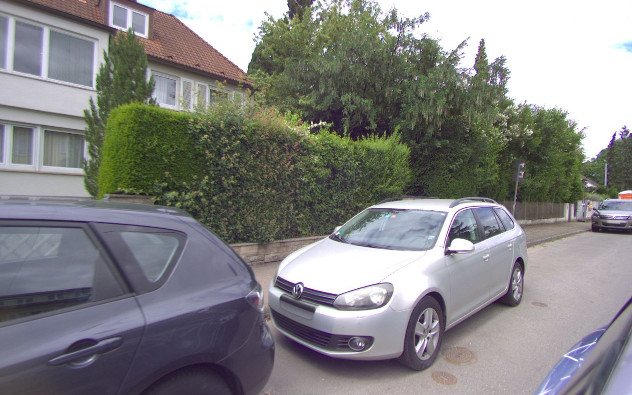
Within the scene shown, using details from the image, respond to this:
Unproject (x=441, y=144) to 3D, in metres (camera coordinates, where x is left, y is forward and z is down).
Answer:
(-3.86, 9.69, -1.41)

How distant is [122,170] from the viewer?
4800 mm

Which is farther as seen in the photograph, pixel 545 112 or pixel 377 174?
pixel 545 112

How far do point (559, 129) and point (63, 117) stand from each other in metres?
21.2

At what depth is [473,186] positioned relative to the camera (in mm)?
11281

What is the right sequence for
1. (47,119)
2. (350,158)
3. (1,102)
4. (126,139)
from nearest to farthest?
(126,139)
(350,158)
(1,102)
(47,119)

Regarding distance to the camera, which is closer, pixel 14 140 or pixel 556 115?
pixel 14 140

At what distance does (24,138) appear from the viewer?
10.3 m

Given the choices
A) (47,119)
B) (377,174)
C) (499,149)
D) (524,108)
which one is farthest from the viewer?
(524,108)

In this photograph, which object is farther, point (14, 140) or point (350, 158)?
point (14, 140)

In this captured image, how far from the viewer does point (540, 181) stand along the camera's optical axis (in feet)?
51.3

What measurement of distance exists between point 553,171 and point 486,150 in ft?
32.0

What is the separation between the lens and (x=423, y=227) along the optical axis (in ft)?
18.0

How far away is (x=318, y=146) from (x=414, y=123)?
5712mm

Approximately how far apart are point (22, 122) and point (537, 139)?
745 inches

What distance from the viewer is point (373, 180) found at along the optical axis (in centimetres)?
819

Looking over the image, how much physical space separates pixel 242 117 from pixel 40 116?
855cm

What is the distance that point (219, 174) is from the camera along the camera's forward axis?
5563mm

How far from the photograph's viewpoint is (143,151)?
4.79 meters

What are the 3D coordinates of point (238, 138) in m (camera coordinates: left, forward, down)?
(1.29, 5.78, -0.94)

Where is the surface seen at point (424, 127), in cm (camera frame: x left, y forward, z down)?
(-346, 999, -194)

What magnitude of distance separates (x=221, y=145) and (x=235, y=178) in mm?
610

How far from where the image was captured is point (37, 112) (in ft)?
33.4
